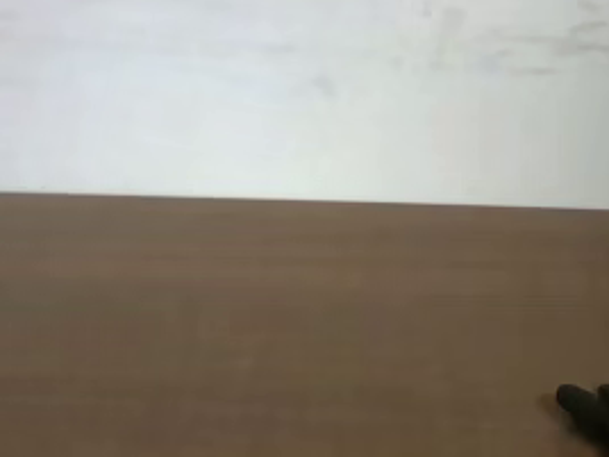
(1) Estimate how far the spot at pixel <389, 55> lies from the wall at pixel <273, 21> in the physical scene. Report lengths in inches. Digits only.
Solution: 3.6
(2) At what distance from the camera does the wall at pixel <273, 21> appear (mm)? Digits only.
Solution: 582
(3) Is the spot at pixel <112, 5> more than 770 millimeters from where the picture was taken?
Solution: No.
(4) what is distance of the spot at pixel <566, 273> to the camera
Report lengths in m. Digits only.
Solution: 0.502
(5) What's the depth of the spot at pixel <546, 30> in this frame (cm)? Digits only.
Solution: 54.8
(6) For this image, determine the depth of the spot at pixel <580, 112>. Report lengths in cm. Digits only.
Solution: 56.9
